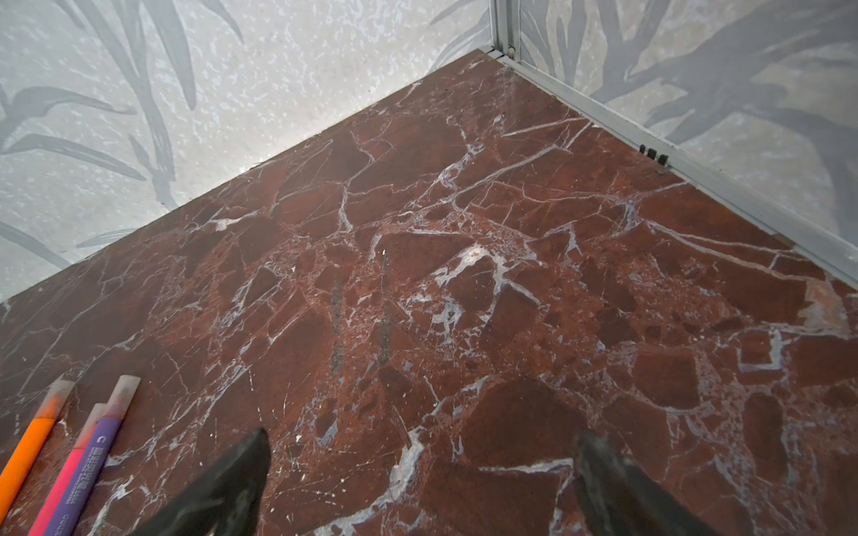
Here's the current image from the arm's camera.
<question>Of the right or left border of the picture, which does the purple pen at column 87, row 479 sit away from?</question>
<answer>right</answer>
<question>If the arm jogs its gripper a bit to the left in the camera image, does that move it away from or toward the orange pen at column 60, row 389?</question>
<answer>toward</answer>
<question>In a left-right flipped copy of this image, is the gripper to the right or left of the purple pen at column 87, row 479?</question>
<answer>left</answer>
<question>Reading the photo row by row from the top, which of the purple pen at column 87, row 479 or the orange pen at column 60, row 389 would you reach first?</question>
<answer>the orange pen</answer>
